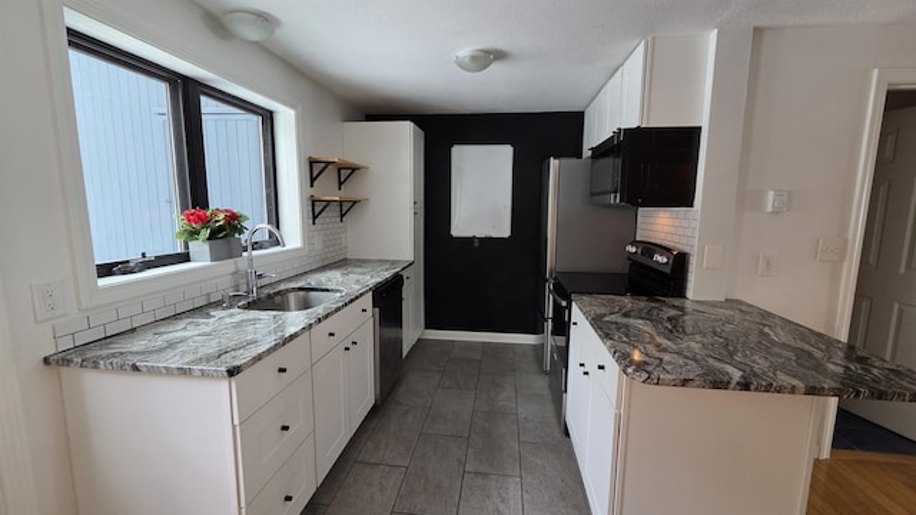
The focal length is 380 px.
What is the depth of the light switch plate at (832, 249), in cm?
197.9
